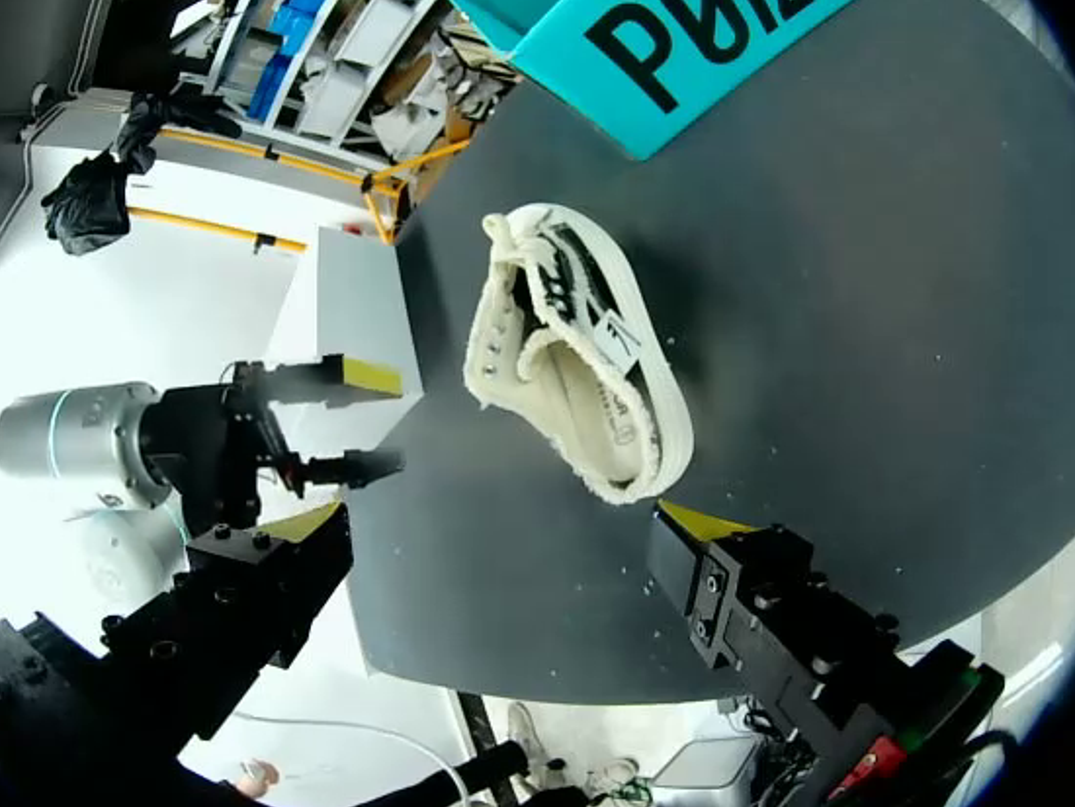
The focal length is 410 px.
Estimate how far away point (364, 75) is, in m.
1.696
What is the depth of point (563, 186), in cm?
37.5
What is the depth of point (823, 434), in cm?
18.4
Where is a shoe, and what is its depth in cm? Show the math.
Position in the image: (542, 372)
Edge pixels: (474, 395), (649, 324)
Size in pixels = sqrt((649 - 474)**2 + (395 - 324)**2) = 189 px
True size ~ 12.4 cm
Depth = focal length * true size / size in pixels = 410 * 12.4 / 189 = 26.9 cm
